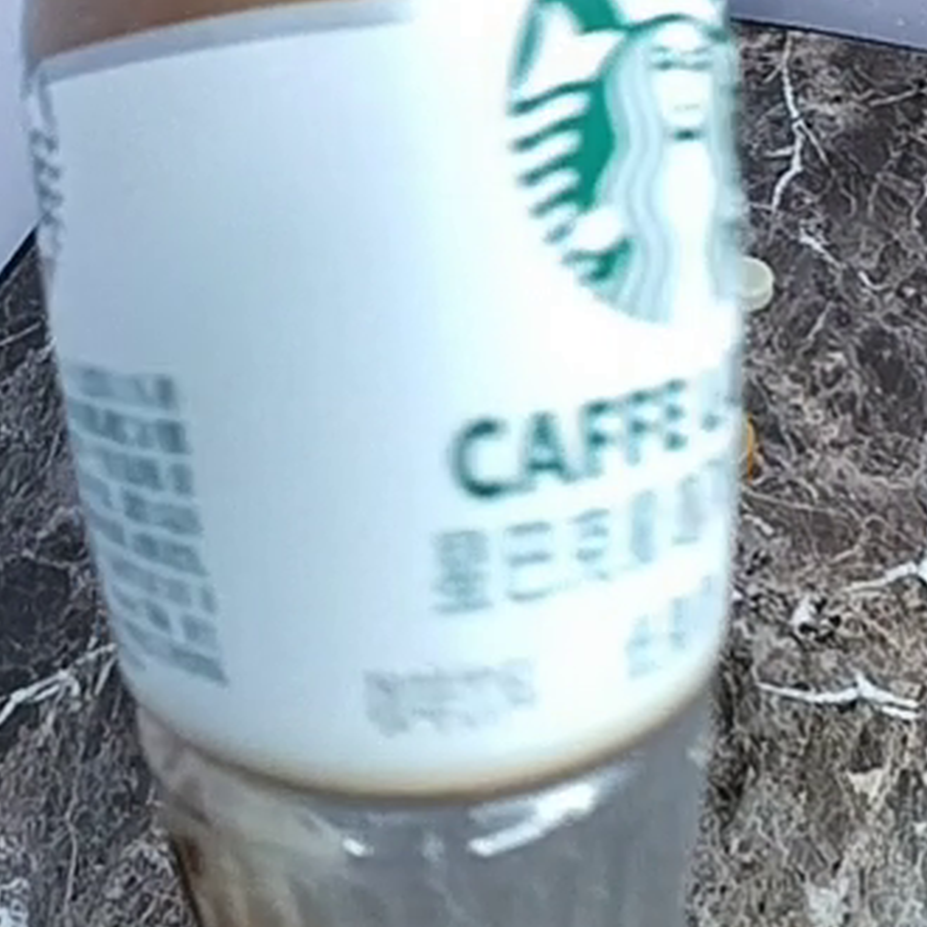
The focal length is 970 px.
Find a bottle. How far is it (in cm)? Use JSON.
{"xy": [386, 80], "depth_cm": 4.9}
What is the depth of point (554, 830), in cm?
6.8
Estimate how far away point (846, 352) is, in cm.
45.8
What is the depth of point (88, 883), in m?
0.389
